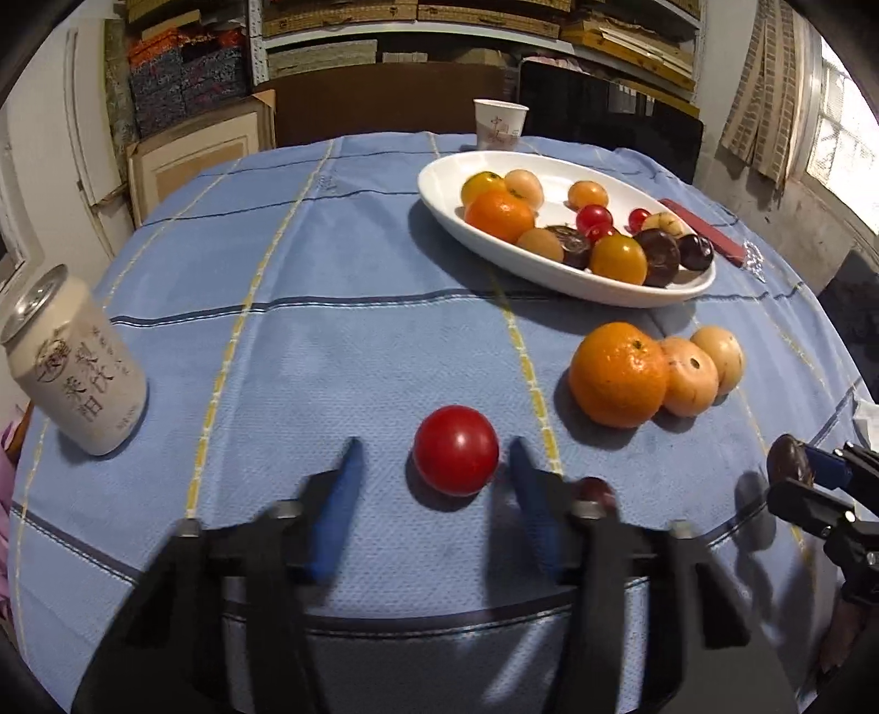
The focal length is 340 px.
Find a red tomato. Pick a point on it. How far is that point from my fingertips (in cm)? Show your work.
Where the fingertips would meet: pixel (433, 450), depth ≈ 13.1 cm
Red tomato: pixel (456, 451), depth ≈ 10.5 cm
Ahead = object depth − fingertip depth = 10.5 − 13.1 = -2.6 cm
Right of the fingertips ≈ 0.7 cm
Down from the fingertips ≈ -0.6 cm
Total distance = √(ahead² + right² + down²) = √((-2.6)² + 0.7² + (-0.6)²) = 2.8 cm
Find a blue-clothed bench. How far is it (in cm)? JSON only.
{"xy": [330, 341], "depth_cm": 17.0}
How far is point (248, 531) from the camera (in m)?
0.06
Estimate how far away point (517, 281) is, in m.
0.21
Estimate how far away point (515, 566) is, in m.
0.10
